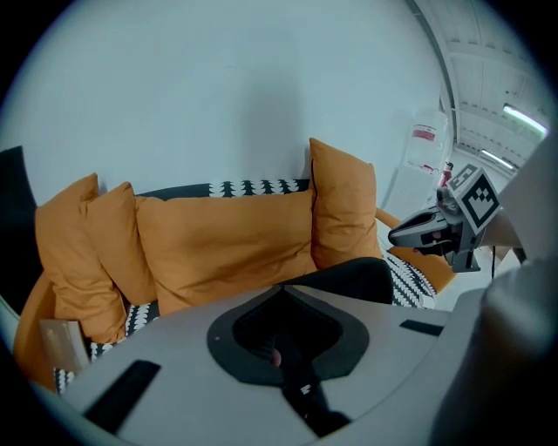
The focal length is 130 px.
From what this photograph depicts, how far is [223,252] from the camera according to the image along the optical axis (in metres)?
0.29

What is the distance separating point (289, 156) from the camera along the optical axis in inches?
17.91

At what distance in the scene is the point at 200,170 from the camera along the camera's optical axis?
1.185 feet

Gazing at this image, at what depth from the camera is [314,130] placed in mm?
433

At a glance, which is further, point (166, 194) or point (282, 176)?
point (282, 176)

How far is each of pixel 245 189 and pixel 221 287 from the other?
0.30 metres

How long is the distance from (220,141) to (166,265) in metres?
0.37

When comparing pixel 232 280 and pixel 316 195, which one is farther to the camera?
pixel 316 195

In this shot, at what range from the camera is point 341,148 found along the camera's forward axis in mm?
512

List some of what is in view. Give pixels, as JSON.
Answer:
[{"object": "backpack", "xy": [359, 277]}]

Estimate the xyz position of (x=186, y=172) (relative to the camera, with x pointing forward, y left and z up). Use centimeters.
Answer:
(34.6, 29.1, 15.7)

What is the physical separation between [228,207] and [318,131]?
444 mm

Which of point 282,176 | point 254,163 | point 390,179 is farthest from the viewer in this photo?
point 390,179

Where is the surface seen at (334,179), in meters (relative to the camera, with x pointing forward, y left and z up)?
(0.412, -0.184, 0.145)

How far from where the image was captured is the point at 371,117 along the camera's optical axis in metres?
0.48

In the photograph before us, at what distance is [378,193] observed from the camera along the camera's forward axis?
81.6 cm

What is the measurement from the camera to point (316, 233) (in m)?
0.45

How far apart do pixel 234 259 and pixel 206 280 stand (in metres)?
0.09
